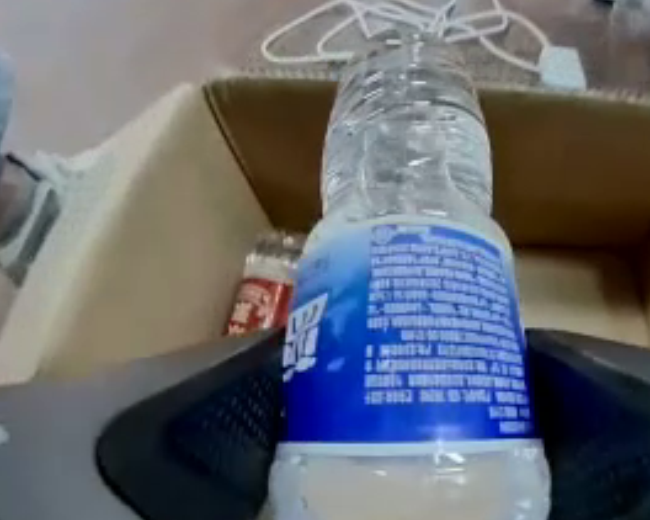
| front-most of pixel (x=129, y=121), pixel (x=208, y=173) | pixel (x=208, y=173) |
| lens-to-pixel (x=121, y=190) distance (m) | 0.223 |
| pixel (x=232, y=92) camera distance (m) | 0.243 |
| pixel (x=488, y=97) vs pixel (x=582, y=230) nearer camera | pixel (x=488, y=97) |
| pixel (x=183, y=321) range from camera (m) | 0.288 |
